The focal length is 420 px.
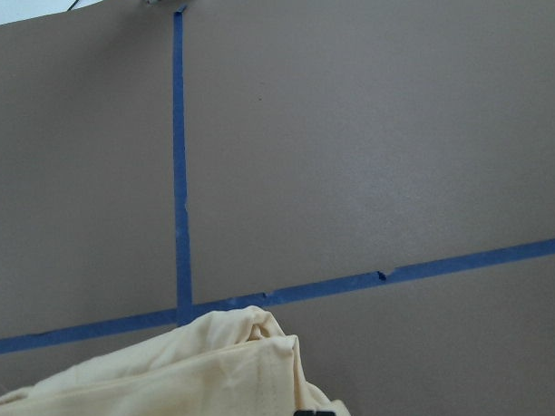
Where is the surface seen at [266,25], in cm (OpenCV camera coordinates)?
(-1.2, -18.8, 43.3)

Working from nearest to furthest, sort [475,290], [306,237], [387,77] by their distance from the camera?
[475,290] < [306,237] < [387,77]

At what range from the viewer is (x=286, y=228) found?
0.293 m

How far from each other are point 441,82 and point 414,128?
0.060 meters

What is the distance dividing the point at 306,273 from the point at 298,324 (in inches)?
1.37

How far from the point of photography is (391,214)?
0.953 ft

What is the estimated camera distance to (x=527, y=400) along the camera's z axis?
0.218m

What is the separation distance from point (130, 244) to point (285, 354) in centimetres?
14.9

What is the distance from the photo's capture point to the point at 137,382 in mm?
217

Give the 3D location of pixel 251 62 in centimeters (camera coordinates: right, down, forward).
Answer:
(-2.5, -13.9, 40.2)

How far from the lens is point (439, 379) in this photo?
22.8cm

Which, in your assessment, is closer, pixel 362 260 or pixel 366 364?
pixel 366 364

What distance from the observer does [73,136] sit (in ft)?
1.221

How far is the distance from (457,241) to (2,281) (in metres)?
0.314

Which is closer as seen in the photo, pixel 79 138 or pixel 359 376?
pixel 359 376

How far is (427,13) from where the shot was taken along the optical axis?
0.415 metres

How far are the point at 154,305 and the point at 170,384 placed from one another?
0.069 meters

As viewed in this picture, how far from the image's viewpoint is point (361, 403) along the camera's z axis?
0.225 m

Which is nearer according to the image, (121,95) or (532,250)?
(532,250)

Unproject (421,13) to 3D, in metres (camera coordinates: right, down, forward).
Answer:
(0.143, -0.194, 0.417)

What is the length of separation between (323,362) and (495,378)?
9.3 centimetres

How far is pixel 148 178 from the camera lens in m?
0.335

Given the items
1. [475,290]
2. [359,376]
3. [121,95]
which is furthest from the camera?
[121,95]
